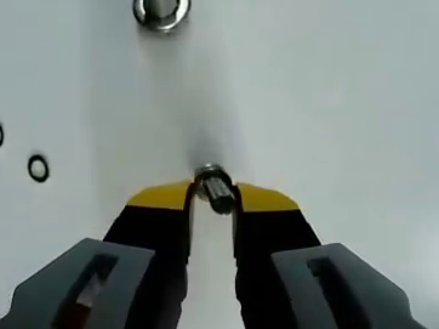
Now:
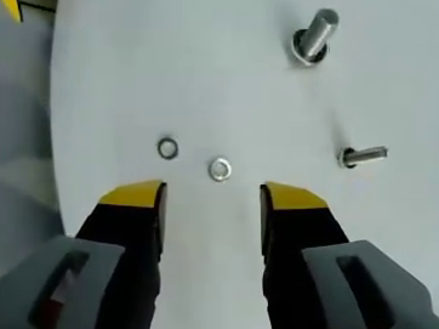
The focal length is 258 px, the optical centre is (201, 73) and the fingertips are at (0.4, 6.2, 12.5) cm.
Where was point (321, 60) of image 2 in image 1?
[186, 25]
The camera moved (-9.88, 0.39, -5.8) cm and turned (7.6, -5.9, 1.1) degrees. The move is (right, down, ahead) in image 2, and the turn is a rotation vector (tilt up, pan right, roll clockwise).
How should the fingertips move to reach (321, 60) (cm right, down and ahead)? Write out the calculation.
In image 1: (186, 25)
Lens distortion: too large to triangulate
Depth by eye: about 21.1 cm
Right of the camera: about 10.7 cm
Down from the camera: about -1.2 cm
Offset = (right, down, depth) - fingertips = (10.7, -1.2, 21.1) - (0.4, 6.2, 12.5) = (10.3, -7.4, 8.6) cm
Between the fingers? no
